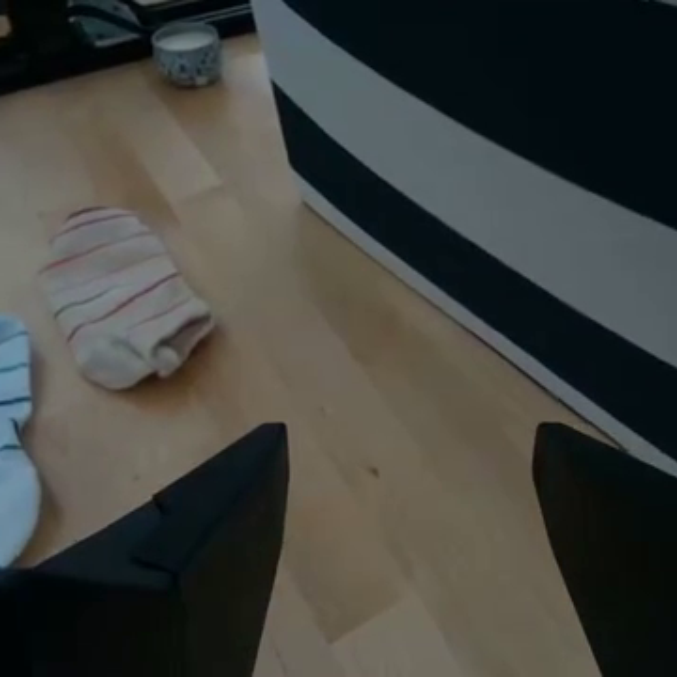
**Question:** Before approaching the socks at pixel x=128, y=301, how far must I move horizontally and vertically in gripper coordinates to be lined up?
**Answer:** 13.6 centimetres left / 4.4 centimetres down

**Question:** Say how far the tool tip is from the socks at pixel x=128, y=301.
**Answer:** 27.3 centimetres

